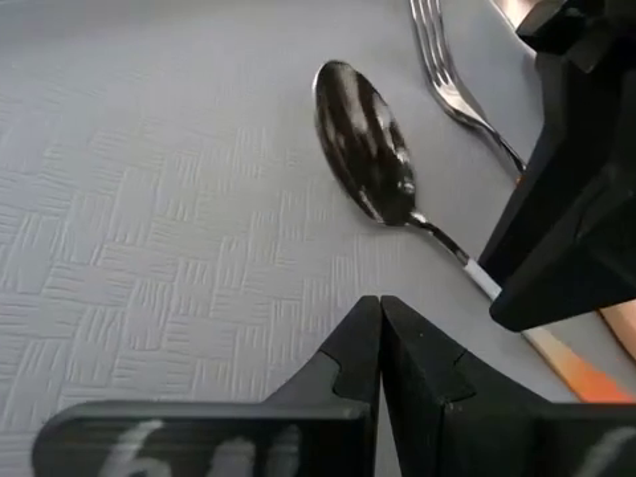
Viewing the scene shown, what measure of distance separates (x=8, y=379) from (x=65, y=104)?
0.063 m

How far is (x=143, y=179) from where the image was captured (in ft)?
0.350

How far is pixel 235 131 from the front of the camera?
0.408 feet

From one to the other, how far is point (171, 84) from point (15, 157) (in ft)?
0.142

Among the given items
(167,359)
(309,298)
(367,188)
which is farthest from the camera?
(367,188)

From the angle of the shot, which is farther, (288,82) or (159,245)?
(288,82)

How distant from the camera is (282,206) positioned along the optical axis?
4.82 inches

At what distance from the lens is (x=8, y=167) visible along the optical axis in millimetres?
94

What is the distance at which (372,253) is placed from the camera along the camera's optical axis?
131mm

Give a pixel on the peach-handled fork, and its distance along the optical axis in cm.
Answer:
(452, 98), 17.9 cm

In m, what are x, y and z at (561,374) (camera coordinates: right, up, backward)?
(0.089, -0.050, -0.150)

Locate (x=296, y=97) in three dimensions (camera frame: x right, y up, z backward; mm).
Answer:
(-7, 46, -141)

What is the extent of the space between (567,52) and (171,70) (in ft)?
0.382

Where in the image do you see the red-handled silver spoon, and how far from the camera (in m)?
[372, 162], 0.138 m

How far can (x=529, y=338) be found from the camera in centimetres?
15.0

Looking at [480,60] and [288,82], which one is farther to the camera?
[480,60]

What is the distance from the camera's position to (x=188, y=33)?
0.427ft

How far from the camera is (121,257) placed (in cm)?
9.7
